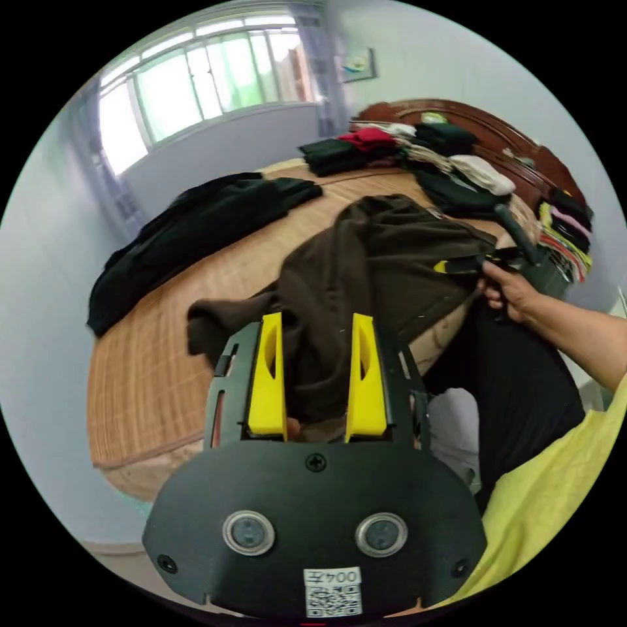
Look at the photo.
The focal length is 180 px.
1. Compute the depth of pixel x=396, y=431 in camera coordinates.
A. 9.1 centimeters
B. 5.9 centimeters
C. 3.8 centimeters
B.
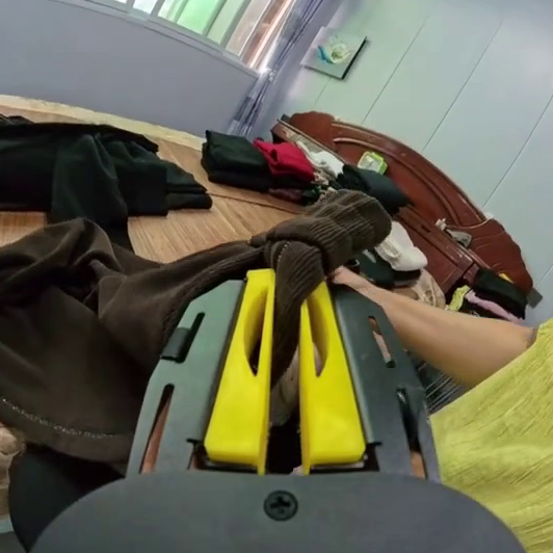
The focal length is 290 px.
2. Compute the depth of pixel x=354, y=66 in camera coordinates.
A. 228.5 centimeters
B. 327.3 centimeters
A.
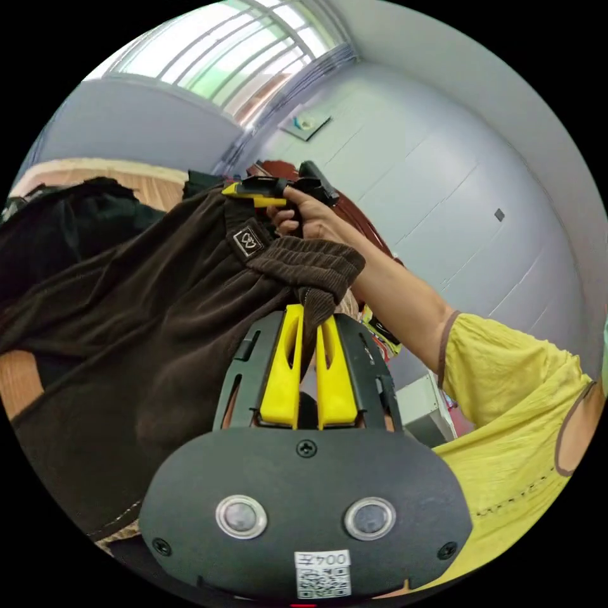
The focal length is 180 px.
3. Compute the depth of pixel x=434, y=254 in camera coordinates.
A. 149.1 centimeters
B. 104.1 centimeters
A.
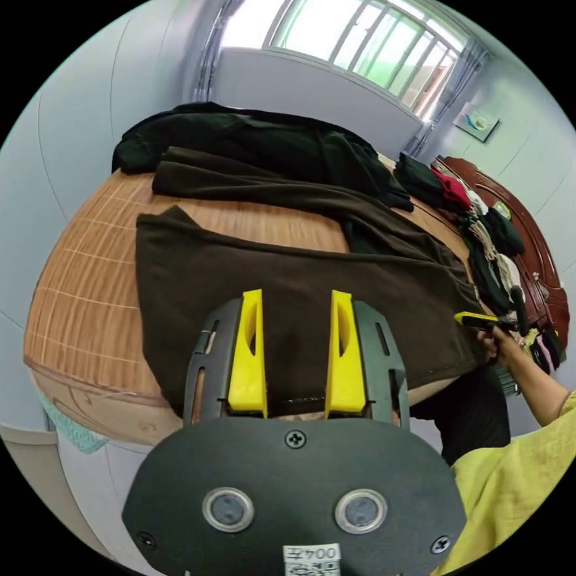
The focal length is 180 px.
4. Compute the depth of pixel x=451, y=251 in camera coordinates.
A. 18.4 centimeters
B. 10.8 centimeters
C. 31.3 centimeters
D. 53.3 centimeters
D.
